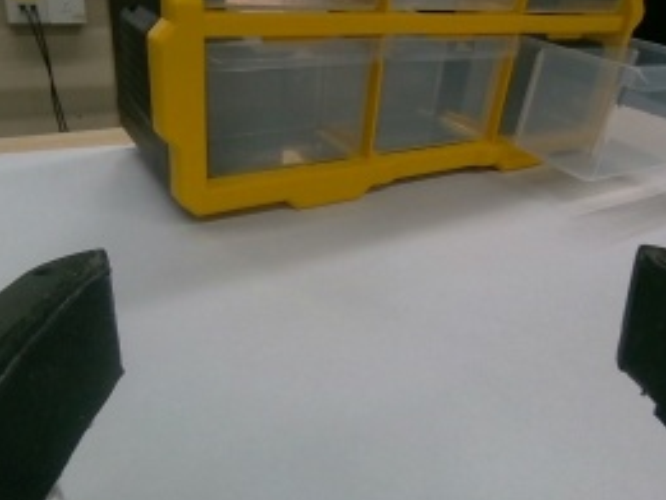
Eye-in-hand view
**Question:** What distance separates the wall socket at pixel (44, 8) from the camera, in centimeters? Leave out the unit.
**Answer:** 131.9

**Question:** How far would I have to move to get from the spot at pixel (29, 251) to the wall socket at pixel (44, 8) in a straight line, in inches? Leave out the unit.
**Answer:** 51.7

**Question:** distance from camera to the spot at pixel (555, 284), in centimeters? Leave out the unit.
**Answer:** 31.0

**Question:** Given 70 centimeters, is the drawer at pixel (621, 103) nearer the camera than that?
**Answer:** yep

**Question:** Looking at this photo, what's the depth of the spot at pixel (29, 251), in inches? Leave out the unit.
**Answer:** 11.4

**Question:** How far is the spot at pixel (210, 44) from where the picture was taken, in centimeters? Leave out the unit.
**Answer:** 28.7

